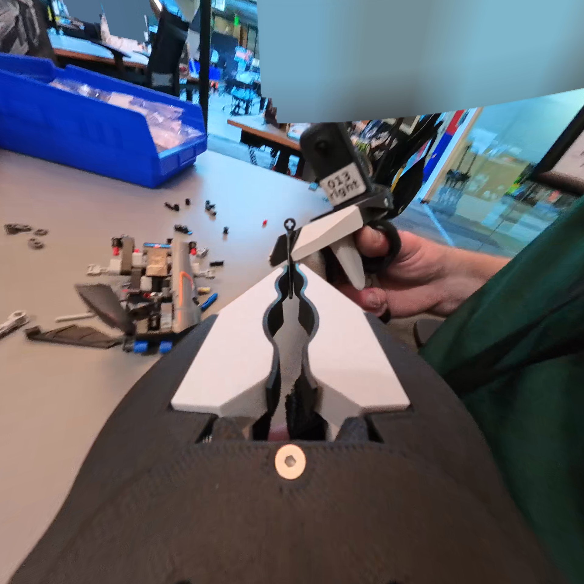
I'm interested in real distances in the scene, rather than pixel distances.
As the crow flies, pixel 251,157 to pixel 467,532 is 230.3 cm.
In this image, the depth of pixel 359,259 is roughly 18.4 cm.
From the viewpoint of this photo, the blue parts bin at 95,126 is 33.2 cm away.
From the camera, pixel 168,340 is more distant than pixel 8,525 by 8.1 cm.
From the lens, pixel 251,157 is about 200.9 cm away.
